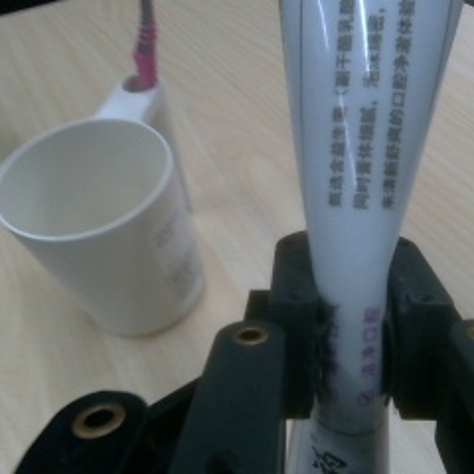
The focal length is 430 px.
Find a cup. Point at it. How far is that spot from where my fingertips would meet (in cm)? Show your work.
Where the fingertips would meet: at (335, 261), depth ≈ 11.2 cm
Cup: at (87, 192), depth ≈ 22.8 cm
Forward = object depth - fingertip depth = 22.8 - 11.2 = 11.6 cm
Right of the fingertips ≈ -12.2 cm
Down from the fingertips ≈ -3.0 cm
Distance = √(forward² + right² + down²) = √(11.6² + (-12.2)² + (-3.0)²) = 17.1 cm
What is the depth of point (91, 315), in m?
0.233
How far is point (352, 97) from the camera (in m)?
0.064
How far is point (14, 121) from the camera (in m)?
0.368
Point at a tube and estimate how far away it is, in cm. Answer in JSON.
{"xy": [368, 46], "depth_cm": 6.1}
